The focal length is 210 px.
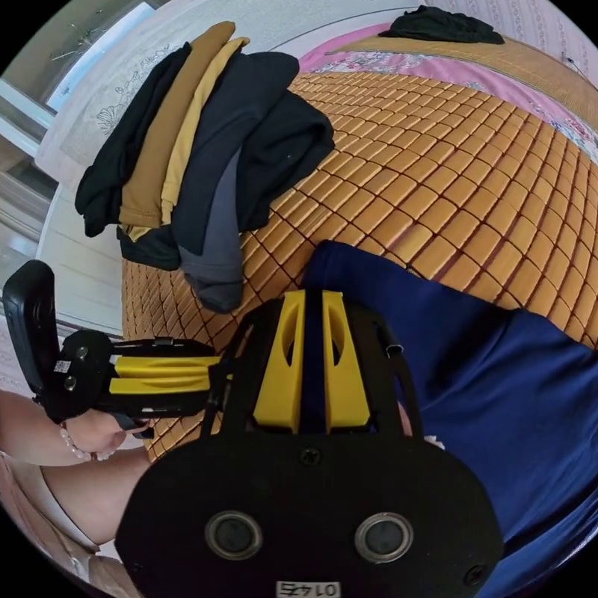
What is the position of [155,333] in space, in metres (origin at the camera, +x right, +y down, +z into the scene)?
(-0.266, 0.064, 0.338)

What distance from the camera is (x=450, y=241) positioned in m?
0.16

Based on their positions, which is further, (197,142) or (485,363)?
(197,142)

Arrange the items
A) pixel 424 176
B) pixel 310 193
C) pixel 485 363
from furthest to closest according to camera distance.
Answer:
pixel 310 193 → pixel 424 176 → pixel 485 363

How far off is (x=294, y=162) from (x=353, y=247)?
113mm

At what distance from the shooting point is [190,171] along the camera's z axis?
20.0cm

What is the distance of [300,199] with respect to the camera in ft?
0.83

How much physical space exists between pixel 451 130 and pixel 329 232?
0.23 meters

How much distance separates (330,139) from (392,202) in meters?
0.10

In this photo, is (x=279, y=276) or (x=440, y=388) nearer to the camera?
(x=440, y=388)

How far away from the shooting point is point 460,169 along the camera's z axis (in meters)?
0.16

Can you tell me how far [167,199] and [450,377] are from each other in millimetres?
328

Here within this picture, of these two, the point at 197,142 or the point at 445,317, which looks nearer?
the point at 445,317

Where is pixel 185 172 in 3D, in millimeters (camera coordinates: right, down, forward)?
(-135, -146, 200)

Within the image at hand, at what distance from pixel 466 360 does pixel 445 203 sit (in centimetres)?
15.0

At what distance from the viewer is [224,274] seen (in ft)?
0.81

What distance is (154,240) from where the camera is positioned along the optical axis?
241 mm

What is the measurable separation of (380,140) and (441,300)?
0.757 feet

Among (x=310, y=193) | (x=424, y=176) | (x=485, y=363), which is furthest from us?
(x=310, y=193)

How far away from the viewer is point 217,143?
192 millimetres

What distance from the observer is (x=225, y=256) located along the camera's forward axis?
239mm

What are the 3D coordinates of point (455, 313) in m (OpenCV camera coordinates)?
(0.126, 0.013, 0.141)

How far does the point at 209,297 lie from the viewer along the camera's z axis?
0.856 feet
